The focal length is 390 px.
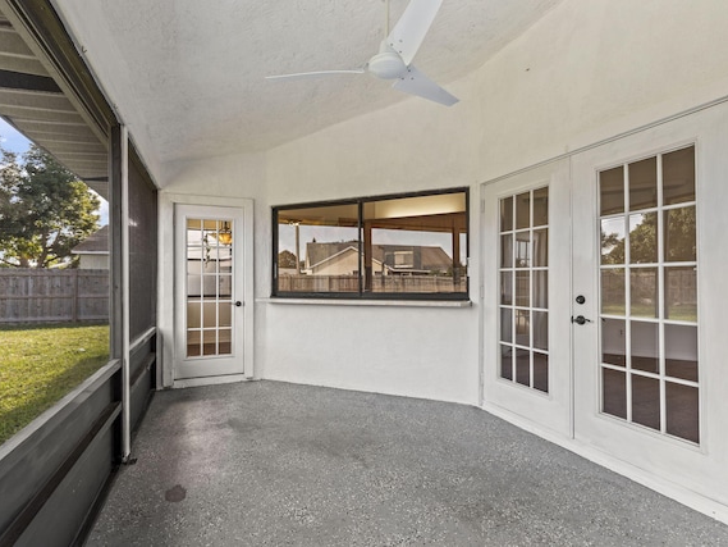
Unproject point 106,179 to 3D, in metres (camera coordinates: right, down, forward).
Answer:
(-1.55, -0.56, 2.36)

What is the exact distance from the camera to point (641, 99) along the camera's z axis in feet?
7.54

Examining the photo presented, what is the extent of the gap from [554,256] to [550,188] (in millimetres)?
507

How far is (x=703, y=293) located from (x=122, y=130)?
138 inches

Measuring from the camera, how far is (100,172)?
2.26 metres

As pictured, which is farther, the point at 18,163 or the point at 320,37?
the point at 320,37

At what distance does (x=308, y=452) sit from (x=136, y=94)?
8.92ft

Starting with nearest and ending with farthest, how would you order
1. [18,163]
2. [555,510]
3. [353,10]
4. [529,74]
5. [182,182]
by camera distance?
[18,163]
[555,510]
[353,10]
[529,74]
[182,182]

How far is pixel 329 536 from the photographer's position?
5.97 feet

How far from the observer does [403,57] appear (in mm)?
2158

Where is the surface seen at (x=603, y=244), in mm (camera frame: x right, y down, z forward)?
(1579, -195, 2582)

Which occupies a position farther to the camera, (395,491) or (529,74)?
(529,74)

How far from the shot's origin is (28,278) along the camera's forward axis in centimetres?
138

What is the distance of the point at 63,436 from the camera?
165 cm

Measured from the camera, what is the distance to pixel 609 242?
2545mm

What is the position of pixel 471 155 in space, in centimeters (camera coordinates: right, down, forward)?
(98, -108, 359)

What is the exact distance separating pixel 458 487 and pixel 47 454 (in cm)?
196

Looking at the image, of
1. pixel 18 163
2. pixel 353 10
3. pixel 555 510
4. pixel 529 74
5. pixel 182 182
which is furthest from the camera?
pixel 182 182

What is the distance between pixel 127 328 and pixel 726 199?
3487 millimetres

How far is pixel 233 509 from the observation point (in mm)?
2026

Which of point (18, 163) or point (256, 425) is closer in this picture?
point (18, 163)

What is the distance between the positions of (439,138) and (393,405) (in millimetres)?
2546

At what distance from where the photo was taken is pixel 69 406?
168cm
